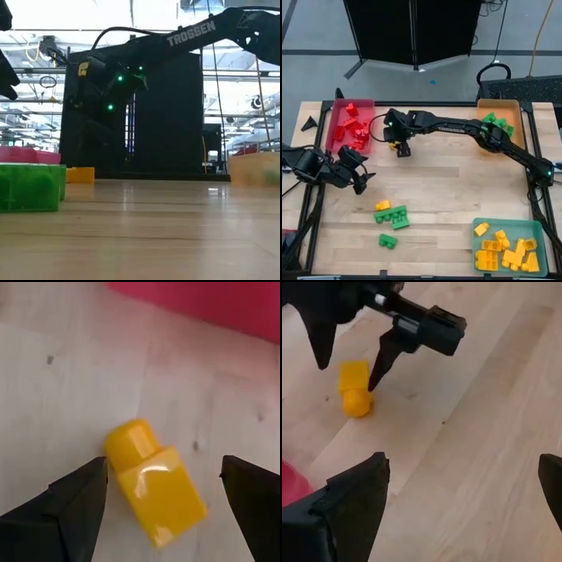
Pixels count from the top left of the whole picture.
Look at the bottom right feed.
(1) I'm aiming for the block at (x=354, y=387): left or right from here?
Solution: Left.
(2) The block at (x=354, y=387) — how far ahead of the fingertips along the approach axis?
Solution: About 6.7 inches.
